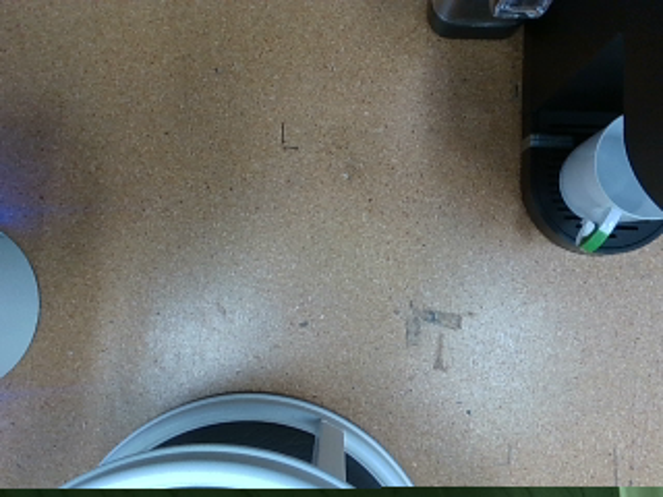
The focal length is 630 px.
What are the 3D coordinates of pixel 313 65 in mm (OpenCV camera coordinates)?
(-23, -151, 525)

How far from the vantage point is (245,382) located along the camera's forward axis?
0.51 m

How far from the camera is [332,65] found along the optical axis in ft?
1.72

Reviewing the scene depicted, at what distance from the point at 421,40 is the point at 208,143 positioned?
0.20 meters

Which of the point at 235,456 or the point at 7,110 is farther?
the point at 7,110

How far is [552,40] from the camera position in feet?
1.47

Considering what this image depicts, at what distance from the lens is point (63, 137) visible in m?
0.52

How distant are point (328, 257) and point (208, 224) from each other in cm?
10.2

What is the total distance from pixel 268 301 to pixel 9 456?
0.24m

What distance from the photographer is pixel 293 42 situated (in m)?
0.53

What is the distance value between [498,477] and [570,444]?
0.06 m

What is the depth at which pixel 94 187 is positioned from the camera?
0.52m

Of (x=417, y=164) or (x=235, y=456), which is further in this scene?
(x=417, y=164)

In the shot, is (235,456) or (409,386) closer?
(235,456)

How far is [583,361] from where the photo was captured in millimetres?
512

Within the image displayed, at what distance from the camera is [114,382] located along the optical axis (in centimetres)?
51.5

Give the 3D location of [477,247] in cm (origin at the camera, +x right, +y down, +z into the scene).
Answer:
(11.1, 0.0, 51.7)

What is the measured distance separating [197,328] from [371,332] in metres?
0.14

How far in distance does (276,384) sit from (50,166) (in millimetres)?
257

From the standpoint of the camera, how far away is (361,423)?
512 mm

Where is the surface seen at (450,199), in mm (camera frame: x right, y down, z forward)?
(89, -39, 519)
